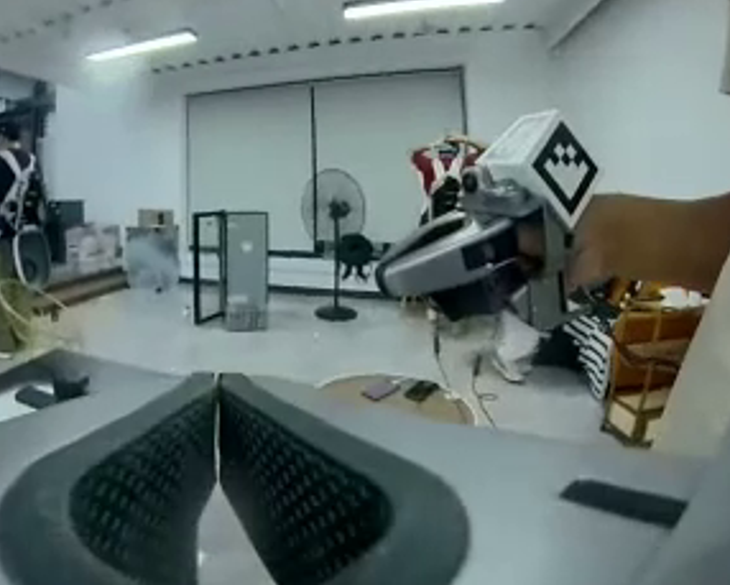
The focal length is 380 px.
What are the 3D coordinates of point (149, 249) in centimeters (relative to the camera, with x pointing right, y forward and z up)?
(-251.5, 407.7, 42.7)

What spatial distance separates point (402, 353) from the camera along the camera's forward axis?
10.164 ft

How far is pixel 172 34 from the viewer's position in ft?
7.517

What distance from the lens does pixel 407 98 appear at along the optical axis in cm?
403.5

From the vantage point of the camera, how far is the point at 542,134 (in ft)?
0.933

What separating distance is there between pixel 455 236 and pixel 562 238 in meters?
0.083

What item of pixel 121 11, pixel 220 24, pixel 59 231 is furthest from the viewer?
pixel 59 231

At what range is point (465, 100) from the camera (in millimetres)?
3960

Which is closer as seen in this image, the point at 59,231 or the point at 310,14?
the point at 310,14

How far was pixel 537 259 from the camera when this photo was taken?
32.1cm

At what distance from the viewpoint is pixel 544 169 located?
11.28 inches

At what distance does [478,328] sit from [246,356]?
203.4 centimetres

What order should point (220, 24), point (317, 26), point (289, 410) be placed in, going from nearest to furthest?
point (289, 410) < point (220, 24) < point (317, 26)

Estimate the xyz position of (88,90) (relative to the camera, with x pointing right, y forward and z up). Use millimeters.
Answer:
(-3318, 3420, 2429)

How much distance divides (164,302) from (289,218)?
1732mm

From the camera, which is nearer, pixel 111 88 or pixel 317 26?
pixel 317 26

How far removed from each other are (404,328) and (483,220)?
3.351 m

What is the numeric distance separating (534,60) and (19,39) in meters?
5.494

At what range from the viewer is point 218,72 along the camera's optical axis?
3789mm

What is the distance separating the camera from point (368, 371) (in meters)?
2.784

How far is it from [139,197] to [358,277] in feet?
9.594

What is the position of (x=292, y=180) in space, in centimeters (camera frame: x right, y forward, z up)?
(-79.3, 428.9, 127.8)

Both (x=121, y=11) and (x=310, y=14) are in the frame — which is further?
(x=310, y=14)
